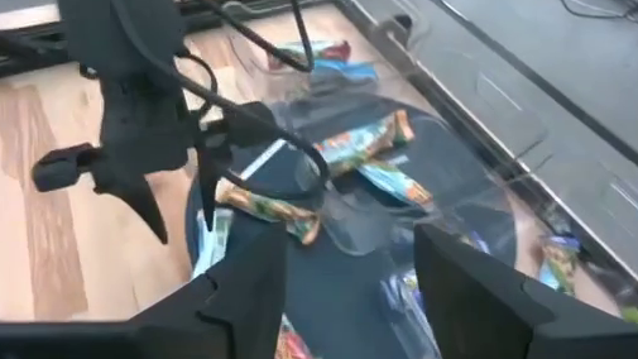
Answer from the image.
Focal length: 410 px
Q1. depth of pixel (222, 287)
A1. It's roughly 0.069 m from the lens.

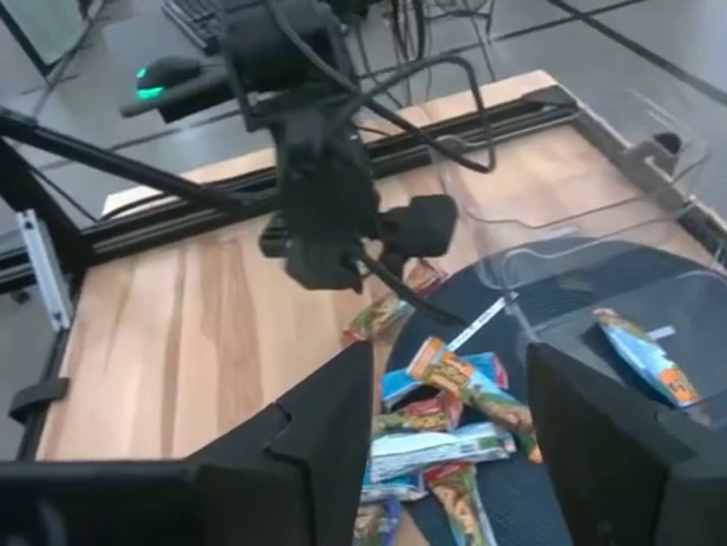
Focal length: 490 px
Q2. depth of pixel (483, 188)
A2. It's roughly 0.647 m from the lens.

